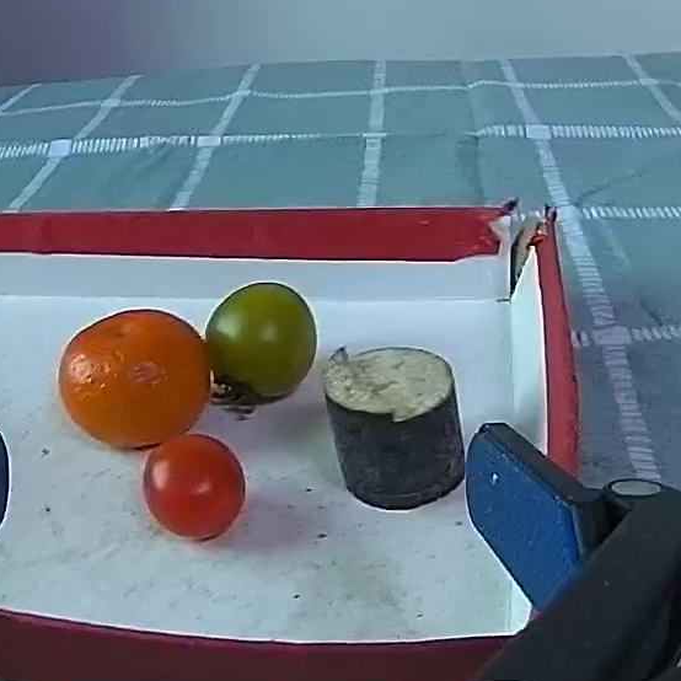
the shallow red-rimmed white cardboard tray compared to the green fruit at <258, 330>, nearer: shallow red-rimmed white cardboard tray
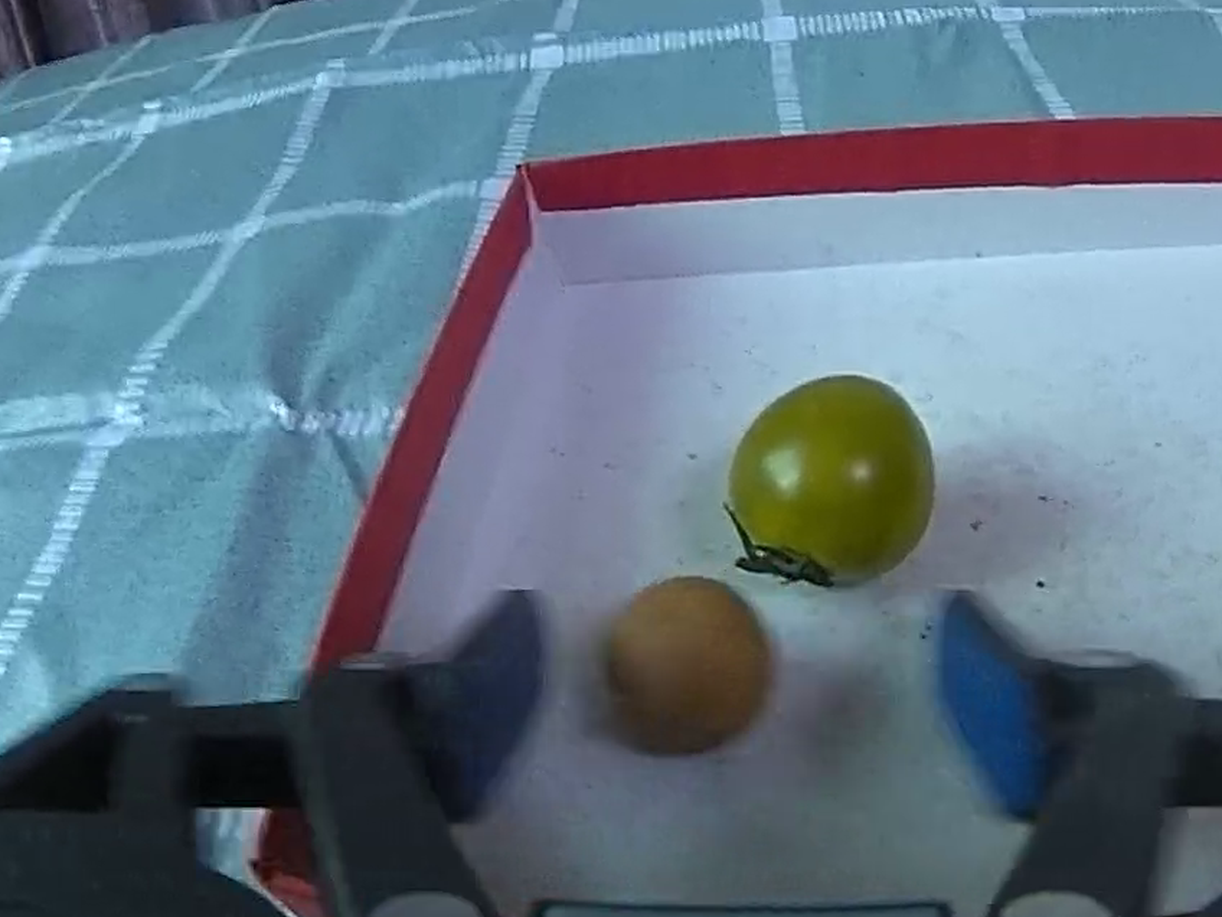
the green tomato compared to the small brown round fruit at <688, 652>, nearer: small brown round fruit
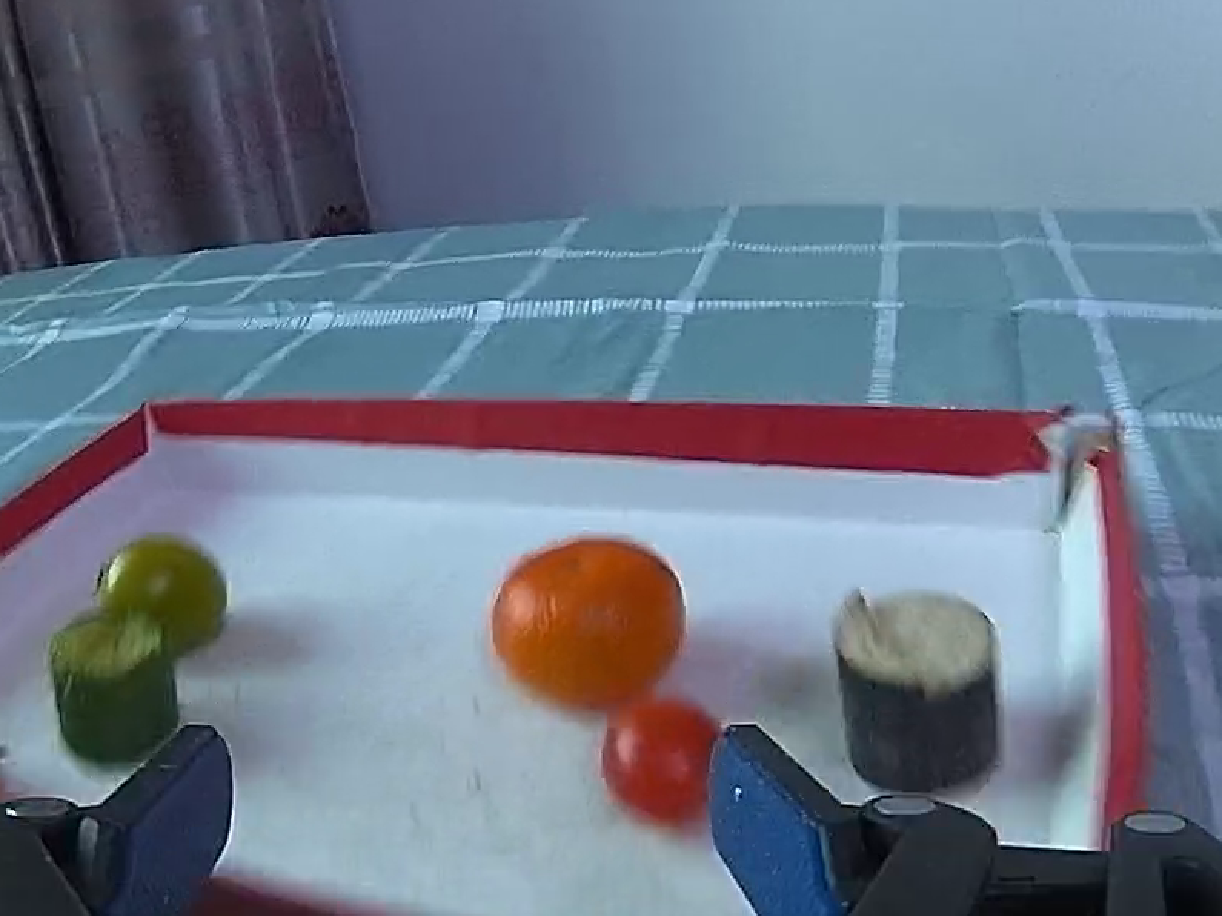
the orange at <581, 612> compared to the green tomato at <156, 577>, nearer: orange
